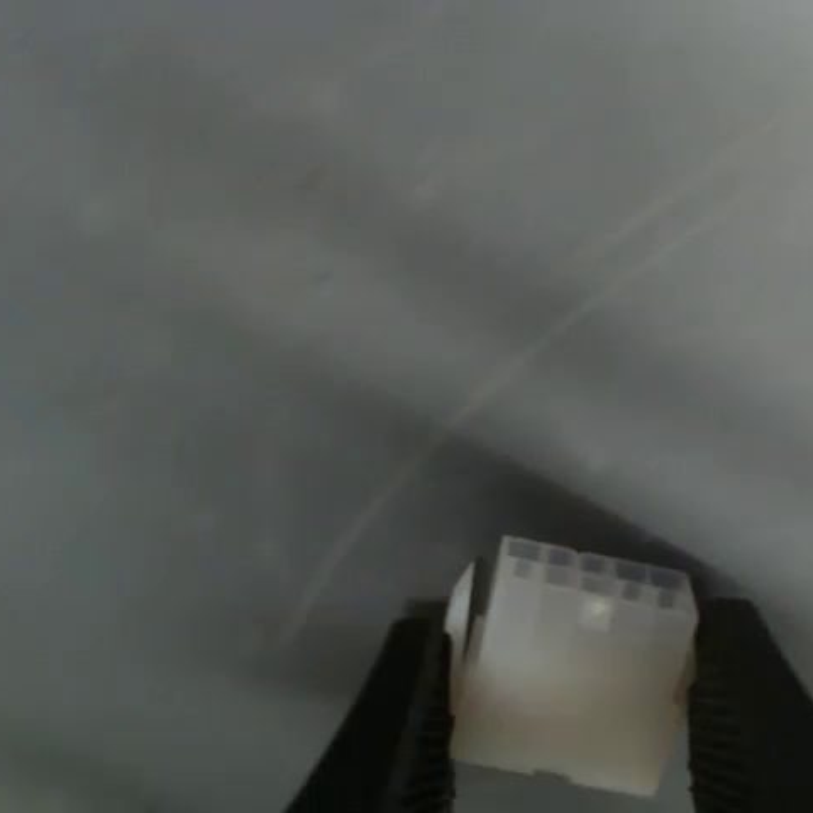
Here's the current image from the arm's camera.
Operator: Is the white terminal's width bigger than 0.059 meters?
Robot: no
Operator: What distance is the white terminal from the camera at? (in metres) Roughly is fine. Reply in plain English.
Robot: Roughly 0.12 meters from the viewpoint.
